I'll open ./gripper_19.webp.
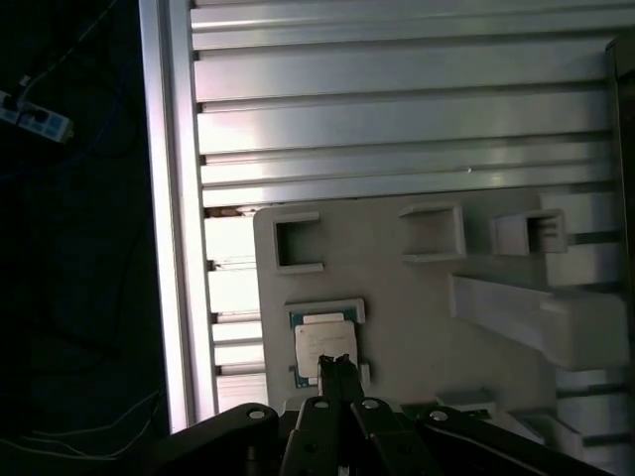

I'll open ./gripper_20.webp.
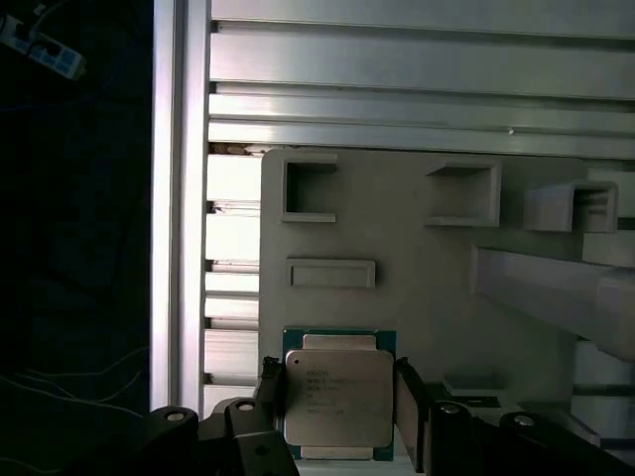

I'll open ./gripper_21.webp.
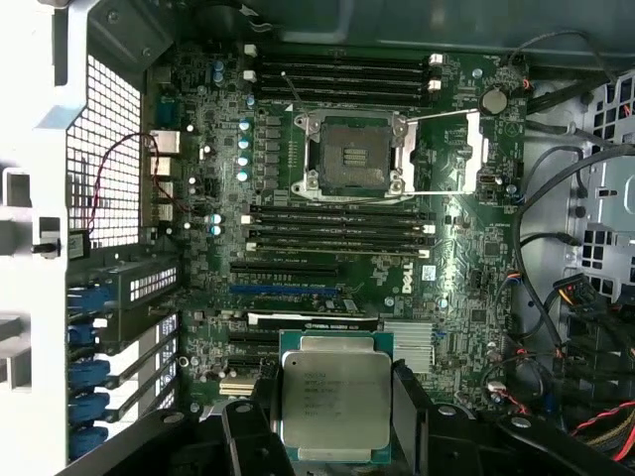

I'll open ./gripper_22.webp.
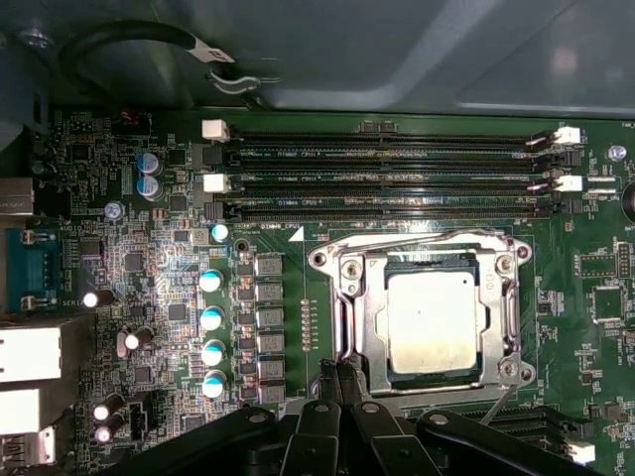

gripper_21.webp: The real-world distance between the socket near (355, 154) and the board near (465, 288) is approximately 0.149 meters.
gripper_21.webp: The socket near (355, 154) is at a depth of 0.329 meters.
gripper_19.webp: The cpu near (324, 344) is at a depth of 0.276 meters.
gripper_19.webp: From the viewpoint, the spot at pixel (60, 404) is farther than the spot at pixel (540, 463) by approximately 1.036 meters.
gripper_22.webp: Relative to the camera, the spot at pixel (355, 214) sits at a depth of 0.172 meters.
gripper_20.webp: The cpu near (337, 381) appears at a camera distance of 0.152 meters.
